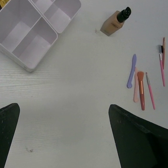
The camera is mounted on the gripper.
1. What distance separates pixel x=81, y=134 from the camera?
15.7 in
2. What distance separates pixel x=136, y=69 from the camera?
18.7 in
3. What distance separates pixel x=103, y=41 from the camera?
17.3 in
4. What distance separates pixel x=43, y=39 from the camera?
14.5 in
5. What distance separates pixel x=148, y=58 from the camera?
19.5 in
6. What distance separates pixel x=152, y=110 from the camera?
19.3 in
